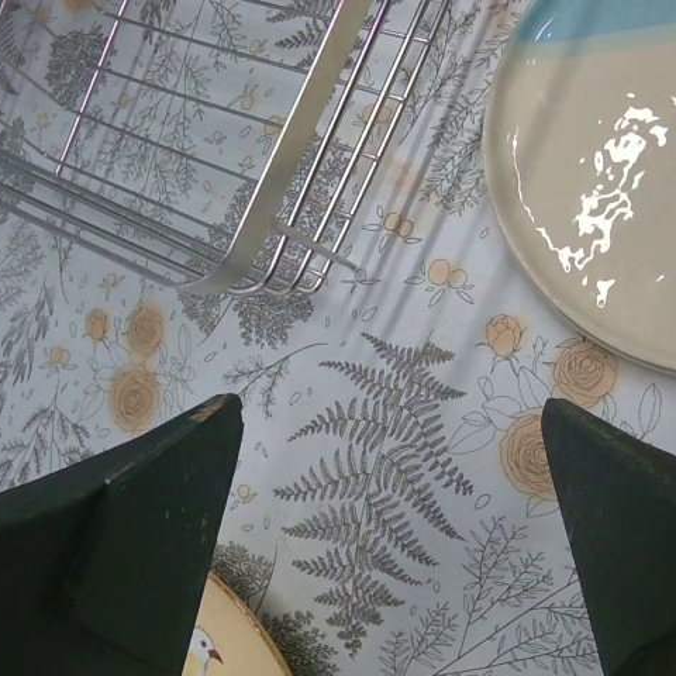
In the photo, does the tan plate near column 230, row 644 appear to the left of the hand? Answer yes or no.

yes

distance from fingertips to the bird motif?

222 millimetres

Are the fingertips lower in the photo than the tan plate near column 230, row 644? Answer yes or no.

no

